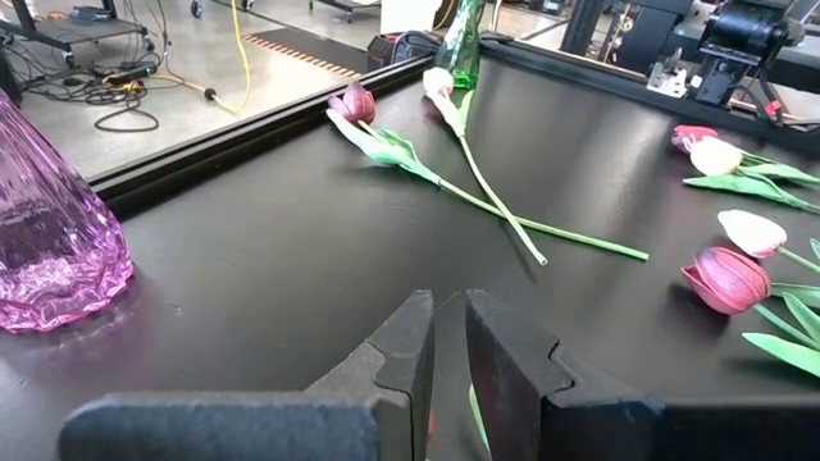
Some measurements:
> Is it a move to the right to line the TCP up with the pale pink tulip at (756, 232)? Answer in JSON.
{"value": true}
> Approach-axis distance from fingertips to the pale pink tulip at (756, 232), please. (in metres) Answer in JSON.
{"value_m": 0.213}
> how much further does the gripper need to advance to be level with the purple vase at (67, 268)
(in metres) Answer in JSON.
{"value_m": 0.077}
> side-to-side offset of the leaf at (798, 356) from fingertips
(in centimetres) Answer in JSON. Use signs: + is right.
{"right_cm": 21.5}
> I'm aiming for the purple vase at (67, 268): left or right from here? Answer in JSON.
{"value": "left"}
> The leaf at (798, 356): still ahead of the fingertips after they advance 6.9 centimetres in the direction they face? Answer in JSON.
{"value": true}
